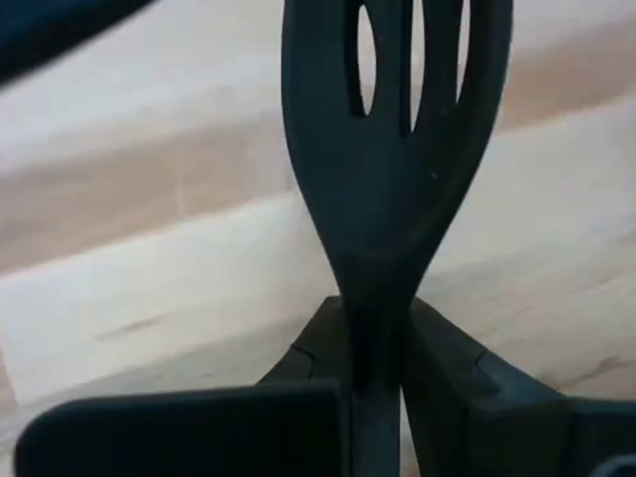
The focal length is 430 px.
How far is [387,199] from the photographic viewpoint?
89 millimetres

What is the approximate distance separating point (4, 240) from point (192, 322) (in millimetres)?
69

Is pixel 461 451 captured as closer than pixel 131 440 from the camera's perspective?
No

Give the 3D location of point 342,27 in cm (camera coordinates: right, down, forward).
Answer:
(0.5, -4.4, 9.0)

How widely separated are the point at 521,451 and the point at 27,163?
0.557 ft

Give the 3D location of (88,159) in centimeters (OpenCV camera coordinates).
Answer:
(-7.9, -2.7, 15.3)

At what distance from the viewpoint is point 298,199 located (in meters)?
0.154

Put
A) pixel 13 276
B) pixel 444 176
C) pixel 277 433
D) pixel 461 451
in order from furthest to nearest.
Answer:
pixel 13 276 → pixel 444 176 → pixel 461 451 → pixel 277 433

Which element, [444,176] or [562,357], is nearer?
[444,176]

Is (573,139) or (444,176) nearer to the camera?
(444,176)

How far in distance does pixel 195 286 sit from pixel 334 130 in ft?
0.281

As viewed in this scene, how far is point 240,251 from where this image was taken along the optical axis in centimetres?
15.3

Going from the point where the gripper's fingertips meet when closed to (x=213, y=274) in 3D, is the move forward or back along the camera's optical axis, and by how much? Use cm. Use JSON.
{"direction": "forward", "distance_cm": 4.4}

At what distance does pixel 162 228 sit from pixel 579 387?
0.165m

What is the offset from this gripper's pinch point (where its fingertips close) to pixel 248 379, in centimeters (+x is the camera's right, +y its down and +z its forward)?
(-4.2, 2.9, 4.3)

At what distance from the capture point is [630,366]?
156 mm

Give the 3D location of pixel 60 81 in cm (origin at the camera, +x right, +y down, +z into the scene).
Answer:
(-8.9, -5.4, 15.4)

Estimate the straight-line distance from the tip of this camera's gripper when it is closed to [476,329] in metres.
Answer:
0.064

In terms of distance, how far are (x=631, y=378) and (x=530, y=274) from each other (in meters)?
0.057

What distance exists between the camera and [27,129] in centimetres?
15.3

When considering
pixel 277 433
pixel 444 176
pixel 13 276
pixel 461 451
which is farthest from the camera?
pixel 13 276

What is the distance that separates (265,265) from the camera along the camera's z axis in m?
0.153

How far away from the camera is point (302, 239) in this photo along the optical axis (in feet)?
0.503

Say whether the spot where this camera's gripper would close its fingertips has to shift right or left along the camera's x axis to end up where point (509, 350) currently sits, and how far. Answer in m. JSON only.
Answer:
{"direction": "right", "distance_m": 0.054}

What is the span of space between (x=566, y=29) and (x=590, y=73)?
1.9 centimetres

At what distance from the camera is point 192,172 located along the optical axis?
0.154 meters

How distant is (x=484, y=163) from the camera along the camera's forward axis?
0.157m
